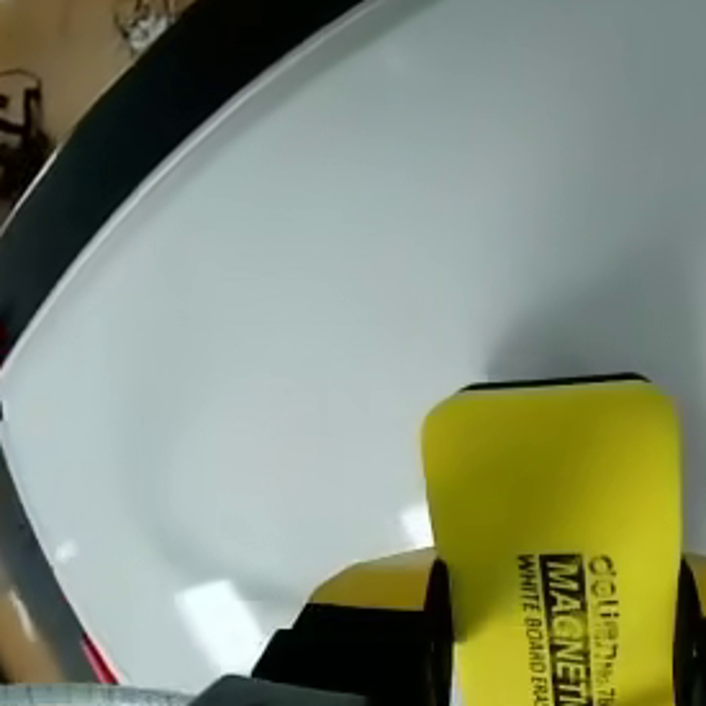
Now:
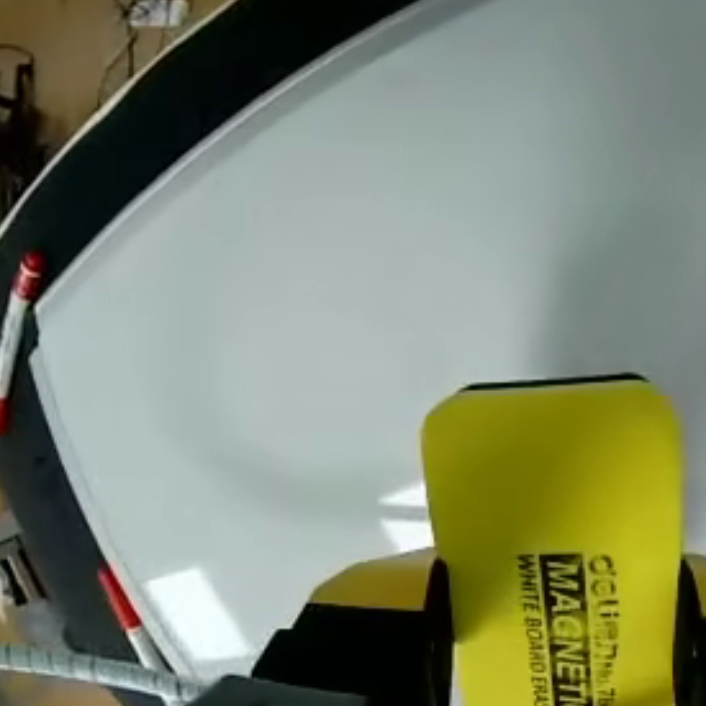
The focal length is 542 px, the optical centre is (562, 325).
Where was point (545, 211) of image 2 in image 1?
[478, 302]
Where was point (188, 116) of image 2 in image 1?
[106, 185]
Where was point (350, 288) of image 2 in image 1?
[265, 393]
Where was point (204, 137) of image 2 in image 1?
[119, 209]
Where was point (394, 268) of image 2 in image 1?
[307, 372]
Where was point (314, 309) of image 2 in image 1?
[232, 414]
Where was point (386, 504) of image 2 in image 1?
hidden
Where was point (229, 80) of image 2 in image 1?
[141, 142]
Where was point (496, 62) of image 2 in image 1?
[414, 103]
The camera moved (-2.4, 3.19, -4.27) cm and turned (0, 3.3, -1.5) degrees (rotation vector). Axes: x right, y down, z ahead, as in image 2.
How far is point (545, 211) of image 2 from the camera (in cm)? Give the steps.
Same point in image 1: (478, 302)
Lens distortion: small
With the camera's turn undone = (478, 302) rotated by (0, -3.3, 1.5) degrees = (446, 299)
Shift in x = 446 − 545 = -99 px
Pixels from centre = 446 − 562 = -116 px
Depth = (focal length × move right − pixels from centre × move ahead) / shift = (542 × (-2.4) − (-116) × (-4.27)) / (-99) = (-1300.8 − 495.32) / (-99) = -1796.12 / (-99) = 18.1 cm
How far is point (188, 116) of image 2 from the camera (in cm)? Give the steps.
Same point in image 1: (106, 185)
Lens distortion: too large to triangulate
Estimated depth ≈ 18.8 cm
